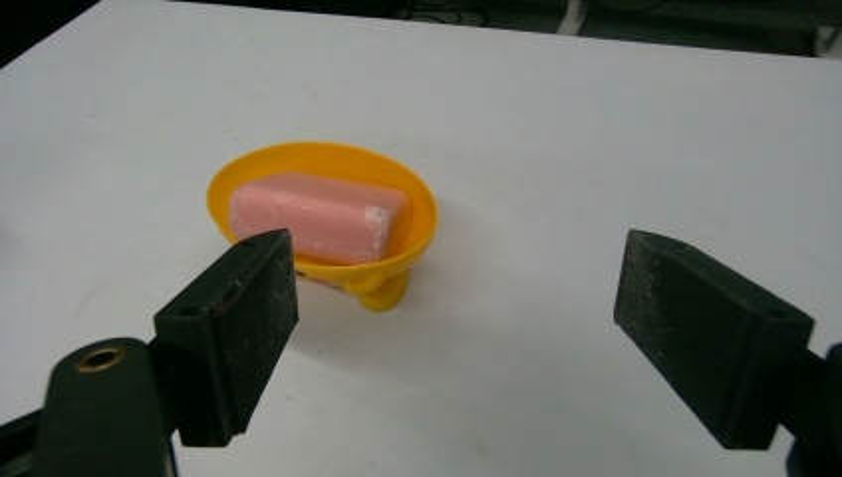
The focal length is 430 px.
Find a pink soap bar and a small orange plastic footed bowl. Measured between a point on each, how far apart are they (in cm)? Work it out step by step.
Pink soap bar: pixel (340, 213), depth ≈ 18.8 cm
Small orange plastic footed bowl: pixel (372, 281), depth ≈ 19.8 cm
Offset across the image ≈ 3.3 cm
Depth offset = 19.8 - 18.8 = 1.0 cm
Distance = √(offset across the image² + depth offset²) = √(3.3² + 1.0²) = 3.4 cm
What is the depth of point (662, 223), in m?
0.246
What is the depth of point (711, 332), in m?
0.073
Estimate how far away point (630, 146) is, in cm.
28.3
